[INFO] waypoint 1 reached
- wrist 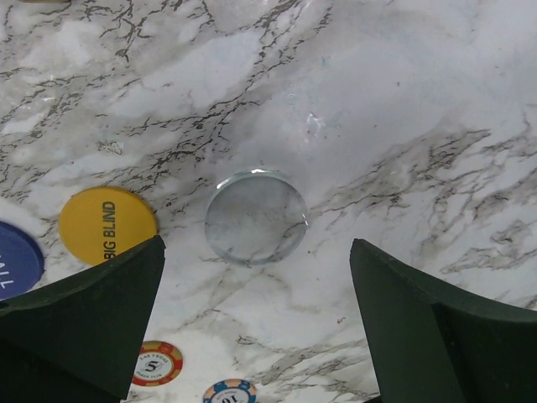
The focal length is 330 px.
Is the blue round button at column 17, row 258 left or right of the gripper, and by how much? left by 12.5 cm
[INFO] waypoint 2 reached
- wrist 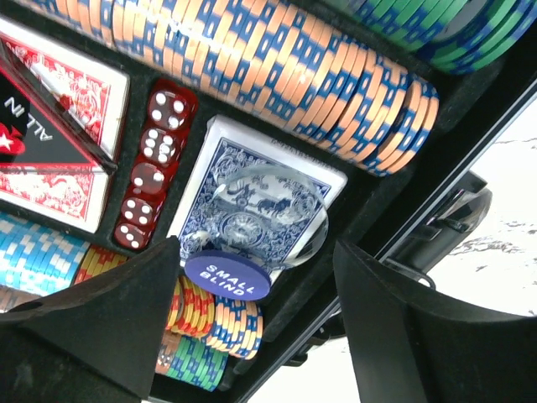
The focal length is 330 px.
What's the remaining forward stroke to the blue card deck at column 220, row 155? around 2.8 cm
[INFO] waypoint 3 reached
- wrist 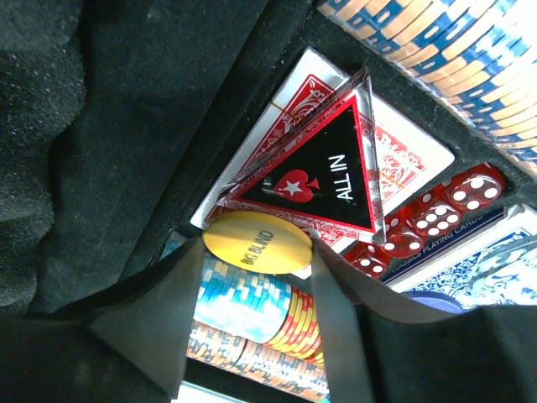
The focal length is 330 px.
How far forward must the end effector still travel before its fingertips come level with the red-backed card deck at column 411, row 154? around 0.6 cm
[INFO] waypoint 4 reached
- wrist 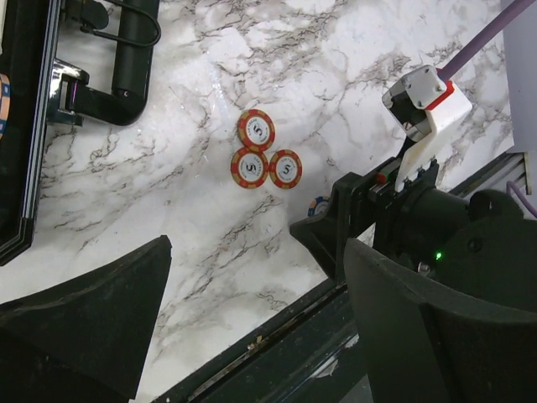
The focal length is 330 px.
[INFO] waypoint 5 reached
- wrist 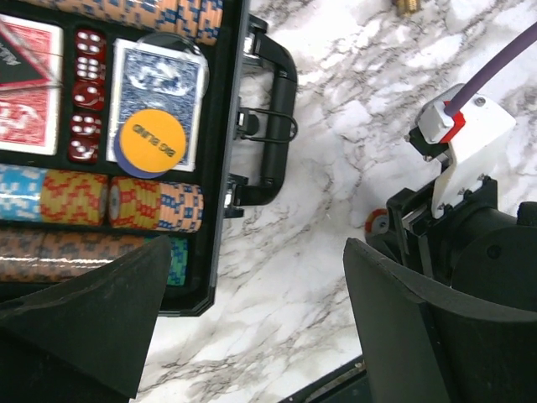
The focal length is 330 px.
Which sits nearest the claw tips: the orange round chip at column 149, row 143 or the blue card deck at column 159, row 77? the orange round chip
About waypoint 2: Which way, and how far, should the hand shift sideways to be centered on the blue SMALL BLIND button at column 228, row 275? left by 1.6 cm
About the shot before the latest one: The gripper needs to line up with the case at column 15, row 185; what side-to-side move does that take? left by 13.5 cm
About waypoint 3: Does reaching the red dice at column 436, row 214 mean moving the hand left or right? right
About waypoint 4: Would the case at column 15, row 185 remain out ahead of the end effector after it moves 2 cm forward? yes
